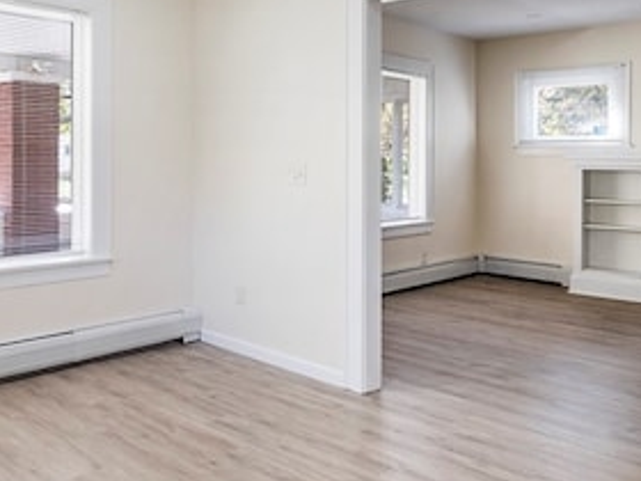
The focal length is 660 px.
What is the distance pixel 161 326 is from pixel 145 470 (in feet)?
5.78

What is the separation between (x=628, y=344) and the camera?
545cm

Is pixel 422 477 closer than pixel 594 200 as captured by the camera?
Yes

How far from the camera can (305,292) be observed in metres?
4.22

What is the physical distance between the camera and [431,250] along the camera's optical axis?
7.50m

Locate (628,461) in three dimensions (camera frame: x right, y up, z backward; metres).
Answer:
(1.29, -0.94, -3.37)

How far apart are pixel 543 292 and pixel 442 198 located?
1.33 m

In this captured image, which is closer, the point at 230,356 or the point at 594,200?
the point at 230,356

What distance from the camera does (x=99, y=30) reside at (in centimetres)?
399

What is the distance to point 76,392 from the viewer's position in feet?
11.9

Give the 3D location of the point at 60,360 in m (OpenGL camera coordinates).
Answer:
(-1.61, -0.74, -3.92)

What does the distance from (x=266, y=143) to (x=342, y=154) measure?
61cm

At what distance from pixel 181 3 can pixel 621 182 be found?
16.8 ft

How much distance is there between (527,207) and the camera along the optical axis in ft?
25.9

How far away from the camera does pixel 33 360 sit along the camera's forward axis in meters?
3.76

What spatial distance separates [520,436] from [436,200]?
418 centimetres

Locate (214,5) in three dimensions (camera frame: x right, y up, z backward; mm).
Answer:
(-757, 1668, -4487)

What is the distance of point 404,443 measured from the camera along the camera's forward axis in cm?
335

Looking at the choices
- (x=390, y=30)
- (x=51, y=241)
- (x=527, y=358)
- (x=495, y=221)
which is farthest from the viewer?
(x=495, y=221)

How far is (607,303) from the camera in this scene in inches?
273

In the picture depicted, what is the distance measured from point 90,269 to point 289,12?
2089 mm

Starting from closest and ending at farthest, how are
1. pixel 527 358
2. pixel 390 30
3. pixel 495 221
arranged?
pixel 527 358 < pixel 390 30 < pixel 495 221

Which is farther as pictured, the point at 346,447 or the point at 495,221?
the point at 495,221
